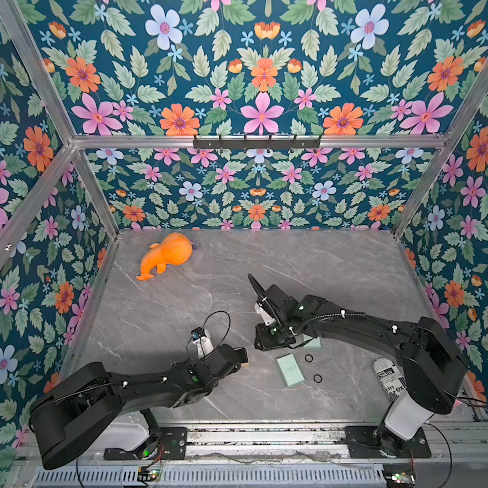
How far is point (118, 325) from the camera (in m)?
0.971
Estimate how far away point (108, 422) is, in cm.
43.7
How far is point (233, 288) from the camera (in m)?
1.060
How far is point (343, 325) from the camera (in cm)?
55.5
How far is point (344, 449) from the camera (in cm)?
75.1
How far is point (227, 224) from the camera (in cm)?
124.0
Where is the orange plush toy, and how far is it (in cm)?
(176, 249), 108.3 cm
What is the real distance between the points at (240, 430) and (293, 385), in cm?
18.3
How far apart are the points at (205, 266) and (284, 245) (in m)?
0.327
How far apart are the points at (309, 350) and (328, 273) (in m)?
0.315
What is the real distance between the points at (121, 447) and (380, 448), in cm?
60.3
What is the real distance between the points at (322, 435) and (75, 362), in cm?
74.1
